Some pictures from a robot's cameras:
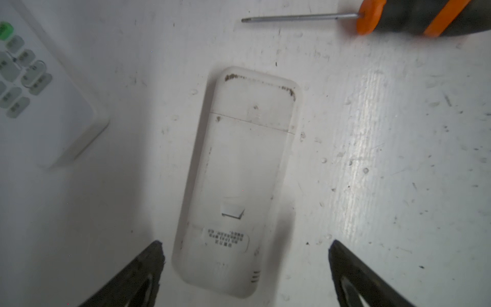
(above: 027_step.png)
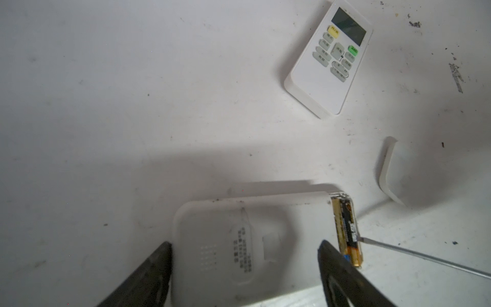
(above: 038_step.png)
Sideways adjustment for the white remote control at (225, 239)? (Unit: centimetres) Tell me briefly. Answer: For the white remote control at (225, 239): 0.9 centimeters left.
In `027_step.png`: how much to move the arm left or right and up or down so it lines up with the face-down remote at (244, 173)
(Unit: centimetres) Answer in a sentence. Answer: You'd go 0.1 centimeters right and 2.8 centimeters up.
